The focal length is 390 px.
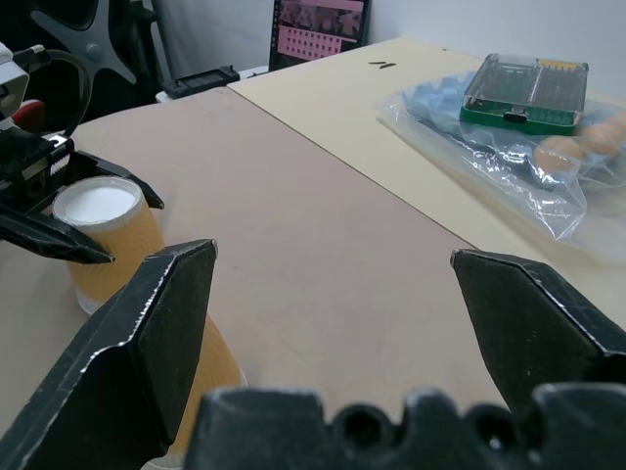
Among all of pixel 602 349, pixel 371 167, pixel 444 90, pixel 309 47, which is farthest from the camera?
pixel 309 47

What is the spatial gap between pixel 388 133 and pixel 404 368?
0.321 meters

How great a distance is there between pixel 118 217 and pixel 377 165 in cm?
27.2

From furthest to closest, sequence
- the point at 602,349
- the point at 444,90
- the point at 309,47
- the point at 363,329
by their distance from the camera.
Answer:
the point at 309,47 → the point at 444,90 → the point at 363,329 → the point at 602,349

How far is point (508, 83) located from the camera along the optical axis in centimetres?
44.8

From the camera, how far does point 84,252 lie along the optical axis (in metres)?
0.228

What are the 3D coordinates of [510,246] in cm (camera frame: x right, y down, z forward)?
(16.3, 1.1, 30.9)

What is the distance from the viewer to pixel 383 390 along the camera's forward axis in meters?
0.222

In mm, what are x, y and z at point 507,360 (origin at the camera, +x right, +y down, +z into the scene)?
(40, 26, 77)

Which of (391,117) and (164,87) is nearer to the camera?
(391,117)

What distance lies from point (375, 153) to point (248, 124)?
0.186m

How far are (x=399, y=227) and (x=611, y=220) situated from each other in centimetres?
17.3

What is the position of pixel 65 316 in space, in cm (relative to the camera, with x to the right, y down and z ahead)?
(-16.8, 5.8, 26.6)

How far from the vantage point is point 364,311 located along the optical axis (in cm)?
26.7

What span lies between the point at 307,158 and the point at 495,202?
8.03 inches

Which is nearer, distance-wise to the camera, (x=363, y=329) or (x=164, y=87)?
(x=363, y=329)

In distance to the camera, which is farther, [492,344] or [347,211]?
[347,211]

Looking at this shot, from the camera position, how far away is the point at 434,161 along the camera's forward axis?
1.344ft

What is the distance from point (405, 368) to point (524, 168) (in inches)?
8.91

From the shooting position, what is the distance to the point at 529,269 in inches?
2.86

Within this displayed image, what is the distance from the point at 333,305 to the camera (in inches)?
10.78

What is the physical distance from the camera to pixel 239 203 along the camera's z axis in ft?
1.244

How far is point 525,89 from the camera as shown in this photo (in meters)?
0.434
